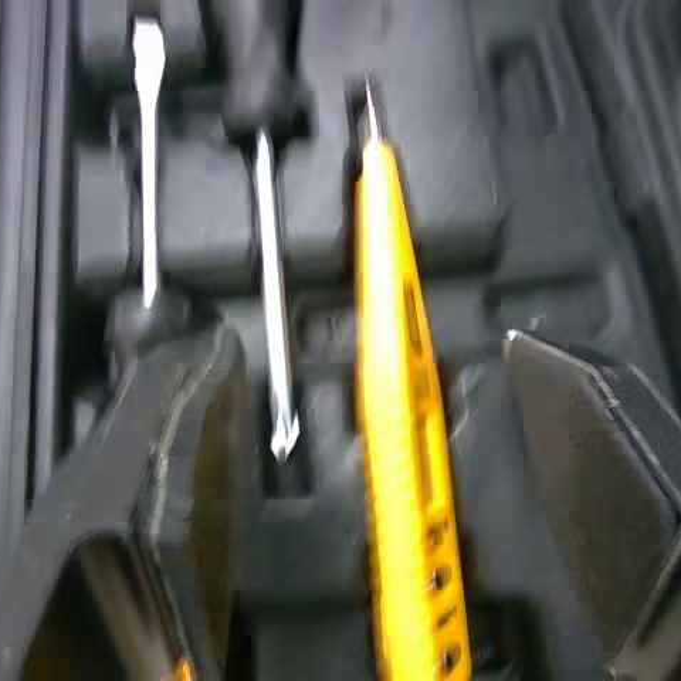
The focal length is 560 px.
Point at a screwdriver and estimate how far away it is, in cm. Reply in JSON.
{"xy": [419, 595], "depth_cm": 9.8}
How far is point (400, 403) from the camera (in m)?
0.107
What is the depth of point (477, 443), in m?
0.113
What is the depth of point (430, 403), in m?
0.112
